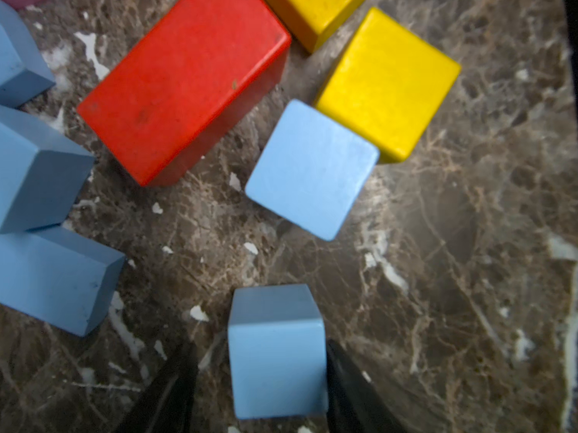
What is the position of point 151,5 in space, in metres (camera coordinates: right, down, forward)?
(-0.053, -0.076, 0.090)

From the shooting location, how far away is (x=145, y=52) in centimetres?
6.6

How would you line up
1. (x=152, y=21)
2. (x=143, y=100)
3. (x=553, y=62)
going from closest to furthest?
(x=143, y=100)
(x=152, y=21)
(x=553, y=62)

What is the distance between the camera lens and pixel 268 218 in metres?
0.106

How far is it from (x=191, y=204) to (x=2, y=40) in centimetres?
8.1

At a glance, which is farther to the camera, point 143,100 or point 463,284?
point 463,284

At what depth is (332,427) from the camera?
85 mm

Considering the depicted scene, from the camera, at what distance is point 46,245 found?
83 mm

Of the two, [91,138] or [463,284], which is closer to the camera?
[91,138]

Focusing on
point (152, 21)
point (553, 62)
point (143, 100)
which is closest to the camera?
point (143, 100)

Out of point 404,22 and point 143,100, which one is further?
point 404,22

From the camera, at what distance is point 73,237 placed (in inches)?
3.64

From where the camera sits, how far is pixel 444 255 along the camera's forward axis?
0.118m

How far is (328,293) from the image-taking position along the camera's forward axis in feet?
0.374

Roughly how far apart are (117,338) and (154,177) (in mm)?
77

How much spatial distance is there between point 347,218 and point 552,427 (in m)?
0.128

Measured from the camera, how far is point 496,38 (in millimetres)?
108

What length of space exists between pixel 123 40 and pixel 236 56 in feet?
0.189

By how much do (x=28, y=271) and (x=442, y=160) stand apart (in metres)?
0.163

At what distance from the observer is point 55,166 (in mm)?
75

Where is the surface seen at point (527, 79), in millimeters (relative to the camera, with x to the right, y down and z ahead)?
(91, -50, 112)

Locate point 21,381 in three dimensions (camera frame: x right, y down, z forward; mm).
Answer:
(-119, 69, 103)

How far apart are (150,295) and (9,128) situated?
0.072 m
